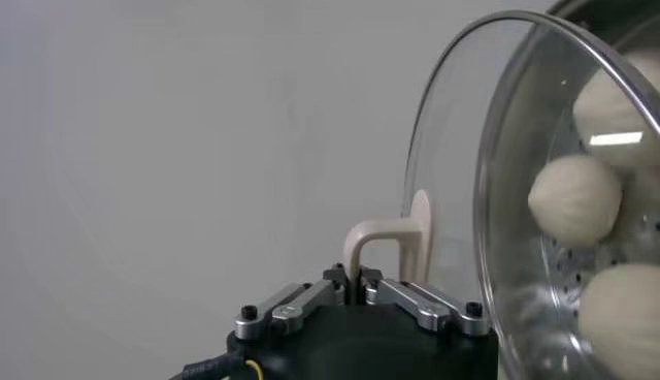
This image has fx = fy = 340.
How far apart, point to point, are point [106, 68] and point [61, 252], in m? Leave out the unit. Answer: 0.341
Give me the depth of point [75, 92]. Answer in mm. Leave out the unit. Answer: 601
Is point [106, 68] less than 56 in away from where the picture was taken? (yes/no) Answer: Yes
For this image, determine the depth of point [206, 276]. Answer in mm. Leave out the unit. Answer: 586
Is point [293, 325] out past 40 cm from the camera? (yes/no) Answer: No
